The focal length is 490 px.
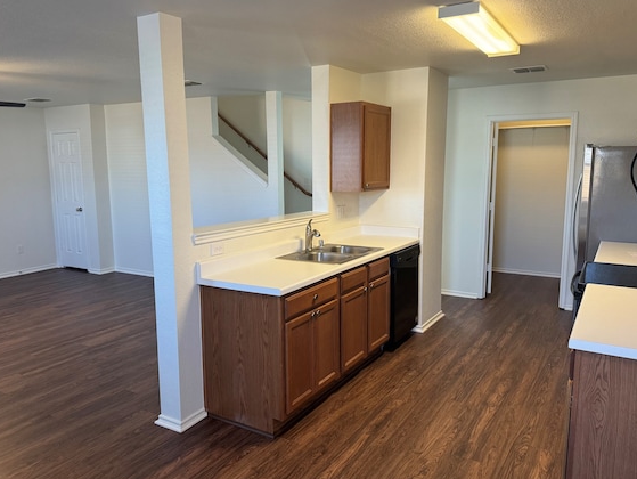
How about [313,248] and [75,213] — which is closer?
[313,248]

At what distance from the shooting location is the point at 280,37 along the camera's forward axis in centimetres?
308

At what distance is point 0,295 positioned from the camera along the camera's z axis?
228 inches

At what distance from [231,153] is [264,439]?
157 inches

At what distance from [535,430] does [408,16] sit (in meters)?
2.45

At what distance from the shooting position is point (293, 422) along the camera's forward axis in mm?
2943

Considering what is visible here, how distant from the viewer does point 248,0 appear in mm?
2380

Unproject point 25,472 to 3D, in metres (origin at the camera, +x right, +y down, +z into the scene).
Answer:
(-1.49, 1.18, 2.48)

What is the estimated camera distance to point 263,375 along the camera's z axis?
9.00 ft

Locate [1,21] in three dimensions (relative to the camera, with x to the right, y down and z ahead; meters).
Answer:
(-1.74, -1.20, 2.67)

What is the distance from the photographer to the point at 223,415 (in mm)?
2937

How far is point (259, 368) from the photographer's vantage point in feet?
9.03

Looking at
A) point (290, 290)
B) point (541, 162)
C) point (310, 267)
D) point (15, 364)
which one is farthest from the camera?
point (541, 162)

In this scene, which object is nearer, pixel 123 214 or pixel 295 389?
pixel 295 389

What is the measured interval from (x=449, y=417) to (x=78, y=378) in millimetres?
2624

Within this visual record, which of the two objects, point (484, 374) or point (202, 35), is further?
point (484, 374)

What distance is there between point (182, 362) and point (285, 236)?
122 centimetres

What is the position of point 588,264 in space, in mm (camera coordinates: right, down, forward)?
(1810, 164, 3309)

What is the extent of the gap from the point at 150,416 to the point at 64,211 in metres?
5.15

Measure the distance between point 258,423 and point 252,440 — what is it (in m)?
0.10

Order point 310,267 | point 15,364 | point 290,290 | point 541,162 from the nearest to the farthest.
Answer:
1. point 290,290
2. point 310,267
3. point 15,364
4. point 541,162

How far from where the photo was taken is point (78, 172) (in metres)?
6.89

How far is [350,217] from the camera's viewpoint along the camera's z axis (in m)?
4.59
